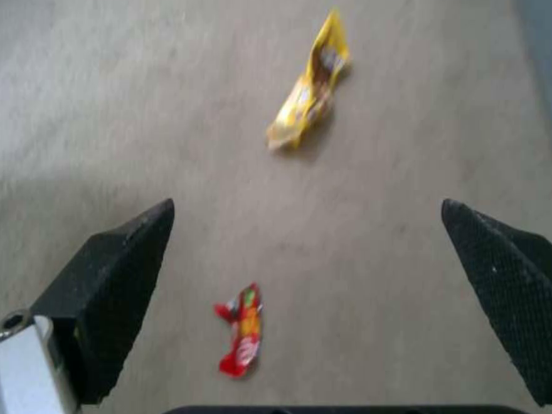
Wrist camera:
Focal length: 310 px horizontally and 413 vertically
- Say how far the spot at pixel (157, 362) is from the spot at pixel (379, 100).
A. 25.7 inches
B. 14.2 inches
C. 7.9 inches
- B
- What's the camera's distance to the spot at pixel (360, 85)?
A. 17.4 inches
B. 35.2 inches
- A
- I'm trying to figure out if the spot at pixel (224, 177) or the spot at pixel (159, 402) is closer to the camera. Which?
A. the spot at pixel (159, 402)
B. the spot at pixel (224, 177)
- A
